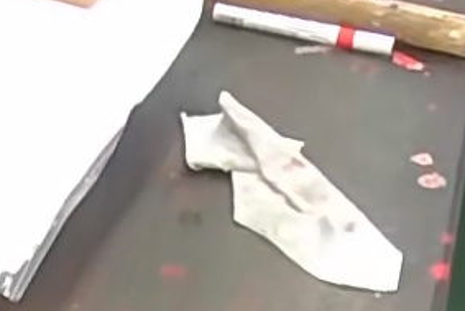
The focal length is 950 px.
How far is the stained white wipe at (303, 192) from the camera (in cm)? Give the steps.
Edge pixels: (220, 93), (397, 289)
Actual span parallel to the image plane ≈ 15.9 cm
Apparent span = √((397 − 220)² + (289 − 93)²) = 264 px
Depth = focal length × actual span ÷ apparent span = 950 × 15.9 ÷ 264 = 57.2 cm
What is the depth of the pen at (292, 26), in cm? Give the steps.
Edge pixels: (212, 12), (394, 47)
Actual span parallel to the image plane ≈ 14.3 cm
Apparent span = √((394 − 212)² + (47 − 12)²) = 185 px
Depth = focal length × actual span ÷ apparent span = 950 × 14.3 ÷ 185 = 73.4 cm
